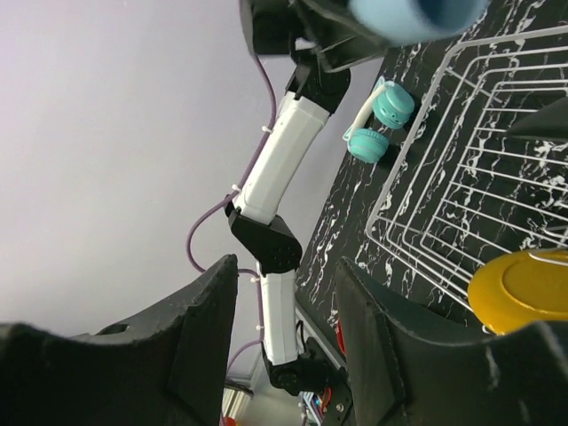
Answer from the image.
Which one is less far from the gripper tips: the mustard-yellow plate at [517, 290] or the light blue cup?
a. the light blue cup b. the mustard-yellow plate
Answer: a.
